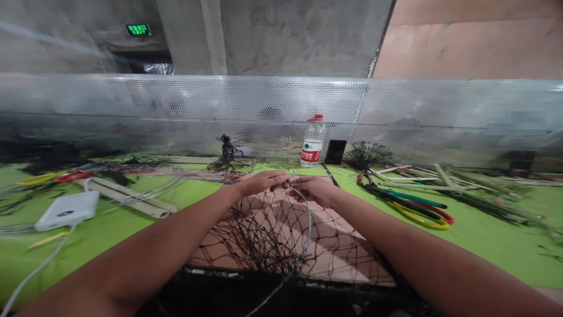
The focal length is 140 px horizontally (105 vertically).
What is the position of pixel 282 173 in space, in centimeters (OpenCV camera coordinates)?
(0.5, 4.8, 35.0)

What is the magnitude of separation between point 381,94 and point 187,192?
1892 millimetres

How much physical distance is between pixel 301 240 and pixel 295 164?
49.4 centimetres

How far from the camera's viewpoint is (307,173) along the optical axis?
0.638 meters

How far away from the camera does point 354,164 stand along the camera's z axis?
0.674 meters

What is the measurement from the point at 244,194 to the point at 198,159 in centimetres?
54.4

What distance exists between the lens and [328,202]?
0.990 feet

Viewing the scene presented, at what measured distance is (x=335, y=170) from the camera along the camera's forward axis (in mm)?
656

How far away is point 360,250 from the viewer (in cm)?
26.4

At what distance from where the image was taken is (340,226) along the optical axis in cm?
32.2

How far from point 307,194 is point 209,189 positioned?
337 mm

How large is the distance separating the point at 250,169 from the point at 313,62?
2226mm

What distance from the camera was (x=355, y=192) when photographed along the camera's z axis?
0.480 metres

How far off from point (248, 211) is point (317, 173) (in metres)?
0.379

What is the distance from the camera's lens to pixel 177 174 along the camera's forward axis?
0.598 m

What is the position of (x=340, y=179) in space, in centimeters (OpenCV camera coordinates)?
(24.8, 11.1, 56.9)

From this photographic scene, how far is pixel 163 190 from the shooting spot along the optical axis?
451 mm

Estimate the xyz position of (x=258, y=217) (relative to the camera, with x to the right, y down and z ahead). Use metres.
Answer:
(-0.053, 0.194, 0.347)
